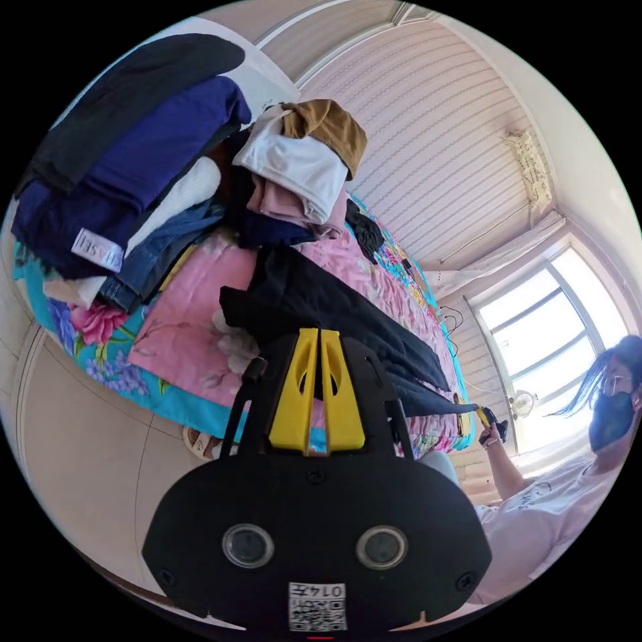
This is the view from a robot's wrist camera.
Relative to the camera, the spot at 172,287 sits at a depth of 23.4cm.
In camera coordinates, the spot at 200,235 has a depth of 31.1cm.
Of the spot at 490,367 and the spot at 418,362, the shallower in depth is the spot at 418,362.
The z-distance from the camera to the spot at 475,303 is 200.0cm.
The distance from the camera to the spot at 452,302 is 215.9cm.
